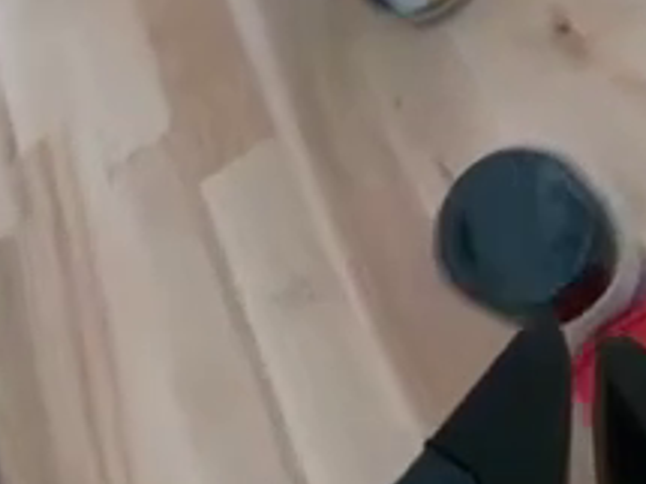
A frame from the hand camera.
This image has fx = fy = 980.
For this image, determine the depth of the point at (335, 332). -> About 39.4 centimeters
The point at (335, 380) and the blue-lidded jar at (524, 229): which of them is farther from the lens? -> The point at (335, 380)
Would the point at (623, 398) be farther from the viewpoint than the point at (148, 344)? (Y/N) -> N
What distance separates the blue-lidded jar at (524, 229) from the point at (133, 136)? -> About 27.8 centimeters
Tell me the distance between the point at (443, 323) and the point at (335, 380). -> About 5.0 centimeters
The point at (443, 323) and the point at (259, 61): which of them is farther from the lens? -> The point at (259, 61)
At what distance from the camera does the point at (133, 136) appear? -> About 47.9 centimeters
Distance, the point at (623, 398) to the point at (148, 344)? -> About 37.0 centimeters
